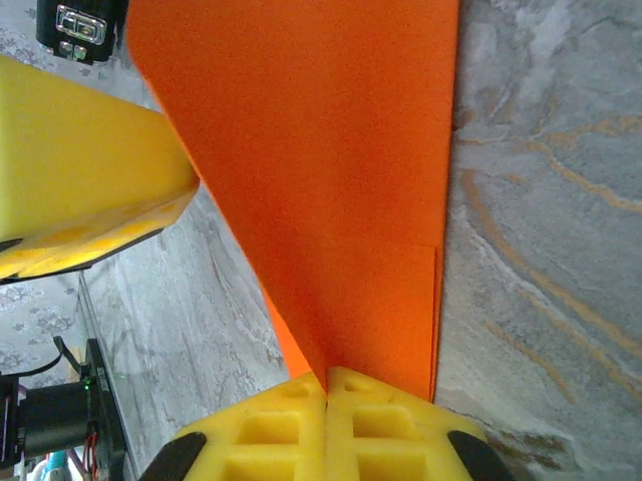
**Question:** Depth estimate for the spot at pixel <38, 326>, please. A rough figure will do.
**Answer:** 62 centimeters

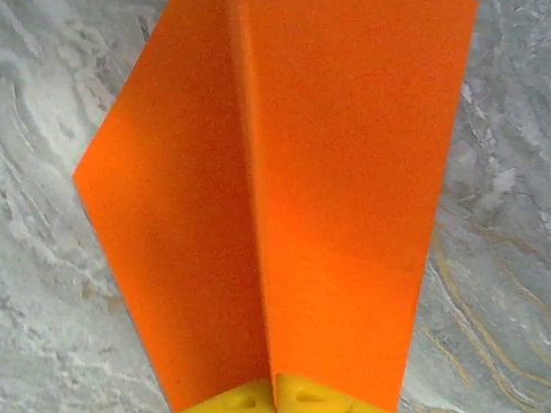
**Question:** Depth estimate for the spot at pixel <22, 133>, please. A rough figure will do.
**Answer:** 13 centimeters

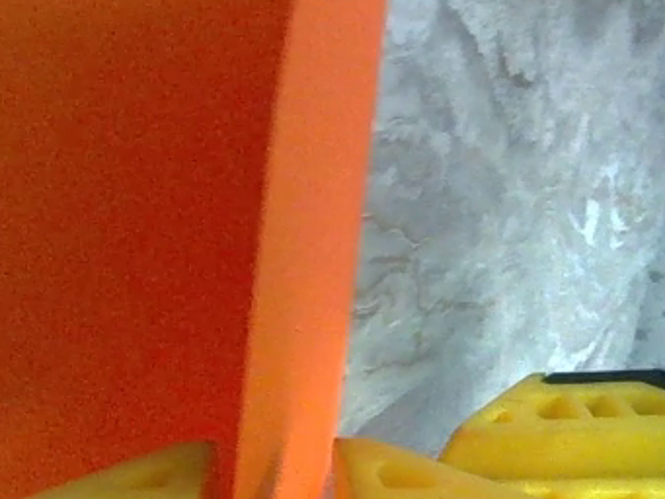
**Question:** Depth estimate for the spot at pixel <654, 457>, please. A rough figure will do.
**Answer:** 19 centimeters

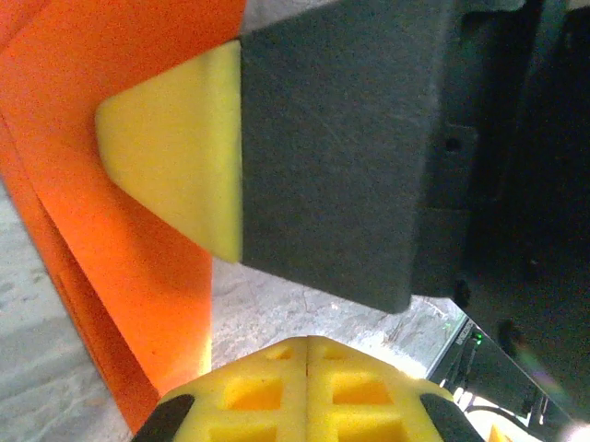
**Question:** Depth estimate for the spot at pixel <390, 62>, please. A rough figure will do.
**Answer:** 5 centimeters

